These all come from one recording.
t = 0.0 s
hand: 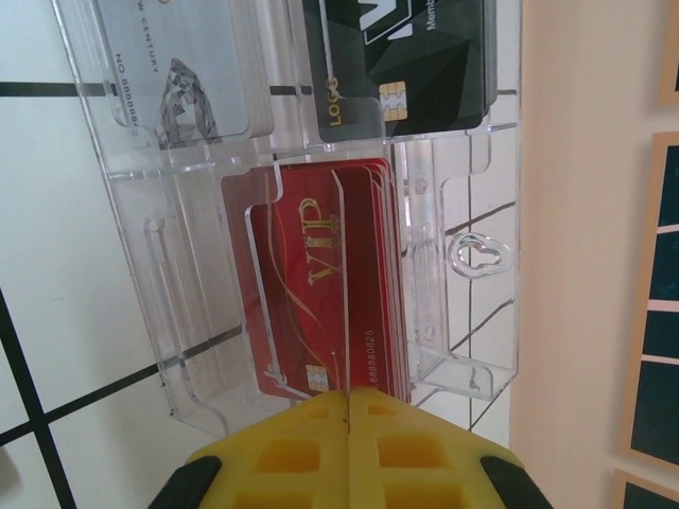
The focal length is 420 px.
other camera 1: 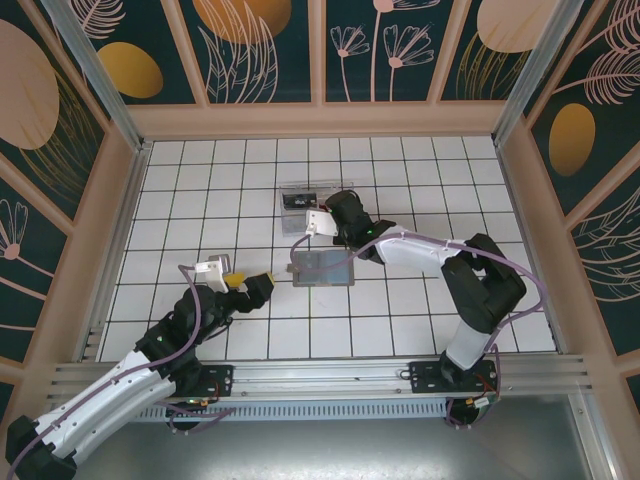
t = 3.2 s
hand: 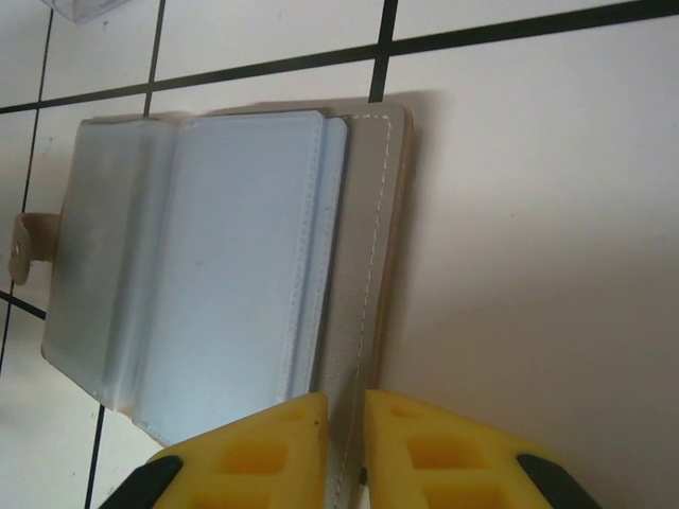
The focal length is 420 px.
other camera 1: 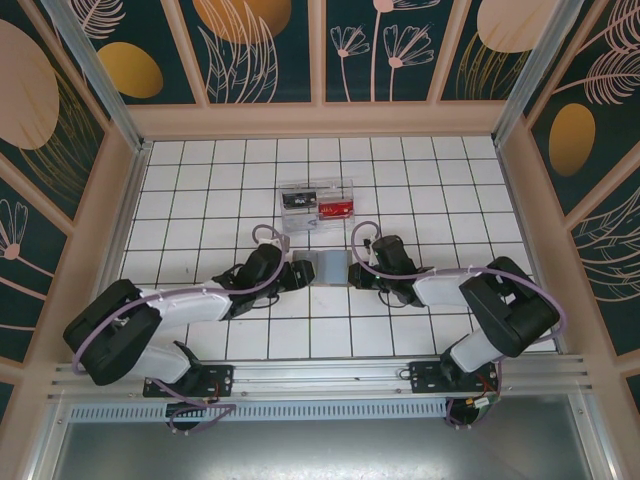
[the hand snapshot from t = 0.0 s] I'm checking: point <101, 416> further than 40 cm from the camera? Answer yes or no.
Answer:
No.
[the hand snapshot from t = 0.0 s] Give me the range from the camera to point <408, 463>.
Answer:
About 7.2 cm.
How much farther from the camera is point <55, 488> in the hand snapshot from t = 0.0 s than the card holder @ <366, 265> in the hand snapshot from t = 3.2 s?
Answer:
4.6 cm.
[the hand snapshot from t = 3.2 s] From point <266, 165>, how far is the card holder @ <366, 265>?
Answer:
About 3.8 cm.
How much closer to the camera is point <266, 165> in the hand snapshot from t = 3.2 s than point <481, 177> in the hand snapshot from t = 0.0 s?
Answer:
23.8 cm.
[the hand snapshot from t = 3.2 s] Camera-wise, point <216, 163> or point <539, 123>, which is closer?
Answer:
Point <539, 123>.
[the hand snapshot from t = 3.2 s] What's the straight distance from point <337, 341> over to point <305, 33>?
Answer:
About 8.4 cm.
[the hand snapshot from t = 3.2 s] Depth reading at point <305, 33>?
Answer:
About 11.5 cm.
